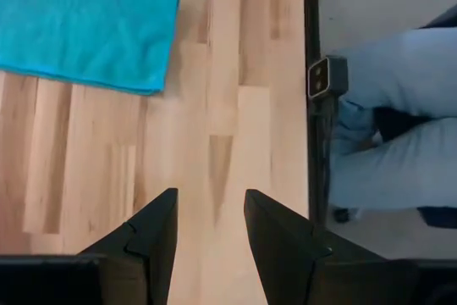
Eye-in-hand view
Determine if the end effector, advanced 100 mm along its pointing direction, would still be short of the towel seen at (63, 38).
yes
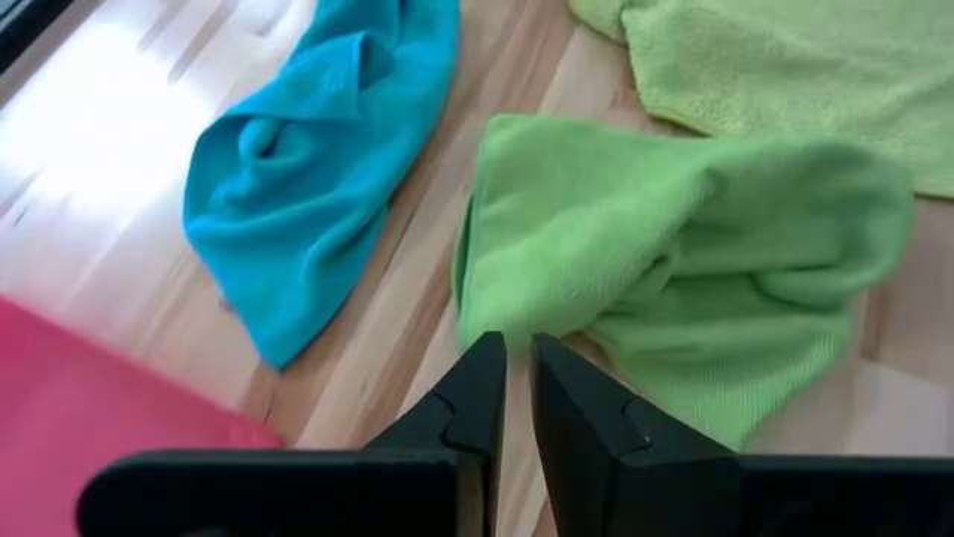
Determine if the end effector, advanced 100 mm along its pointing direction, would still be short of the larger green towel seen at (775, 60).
yes
